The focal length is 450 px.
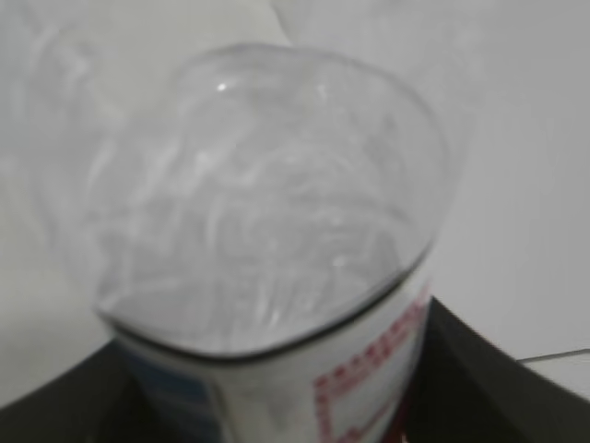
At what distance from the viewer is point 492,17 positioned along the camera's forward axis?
0.338 metres

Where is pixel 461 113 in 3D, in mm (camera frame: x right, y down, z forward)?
(124, -68, 343)

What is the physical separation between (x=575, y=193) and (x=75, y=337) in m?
0.313

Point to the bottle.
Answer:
(267, 212)

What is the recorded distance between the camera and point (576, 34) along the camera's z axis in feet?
1.011

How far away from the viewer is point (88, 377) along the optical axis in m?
0.075

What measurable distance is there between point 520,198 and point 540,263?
0.048 m

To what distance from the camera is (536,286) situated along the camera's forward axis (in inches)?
12.79

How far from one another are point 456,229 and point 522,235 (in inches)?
1.77

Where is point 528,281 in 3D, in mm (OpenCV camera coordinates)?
(166, 55, 328)

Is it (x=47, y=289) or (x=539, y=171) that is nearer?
(x=47, y=289)

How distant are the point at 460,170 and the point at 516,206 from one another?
47mm

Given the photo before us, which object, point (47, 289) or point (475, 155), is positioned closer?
point (47, 289)

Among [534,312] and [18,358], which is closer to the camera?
[18,358]

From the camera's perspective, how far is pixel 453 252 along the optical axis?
353 mm

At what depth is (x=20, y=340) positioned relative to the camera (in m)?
0.157

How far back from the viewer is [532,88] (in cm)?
32.4

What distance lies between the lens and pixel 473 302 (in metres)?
0.346
